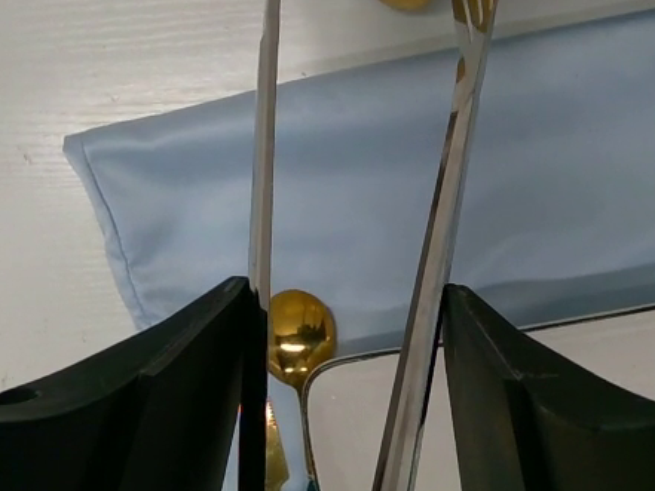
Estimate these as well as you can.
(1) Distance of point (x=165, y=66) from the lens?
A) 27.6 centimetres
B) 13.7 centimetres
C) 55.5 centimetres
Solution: A
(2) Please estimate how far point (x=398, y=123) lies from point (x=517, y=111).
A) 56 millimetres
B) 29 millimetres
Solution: A
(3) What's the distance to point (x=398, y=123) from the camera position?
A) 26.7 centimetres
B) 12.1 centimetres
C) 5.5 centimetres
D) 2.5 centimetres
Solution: A
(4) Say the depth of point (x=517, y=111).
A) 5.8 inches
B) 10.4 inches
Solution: B
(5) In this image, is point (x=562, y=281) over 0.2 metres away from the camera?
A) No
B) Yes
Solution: B
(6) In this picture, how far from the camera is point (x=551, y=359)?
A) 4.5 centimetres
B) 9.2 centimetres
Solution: B
